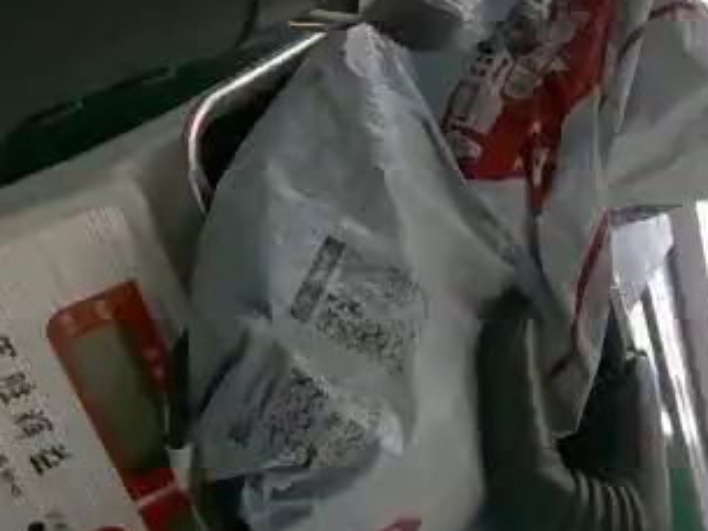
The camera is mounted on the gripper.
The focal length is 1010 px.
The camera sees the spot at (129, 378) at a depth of 0.388 m.
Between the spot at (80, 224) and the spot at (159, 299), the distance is 0.038 m.
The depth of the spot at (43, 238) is 0.369 m.
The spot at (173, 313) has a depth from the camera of 0.391 m.
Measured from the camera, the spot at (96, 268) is 0.378 m away.
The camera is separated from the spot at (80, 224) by 0.373 m.
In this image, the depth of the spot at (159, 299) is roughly 0.389 m.
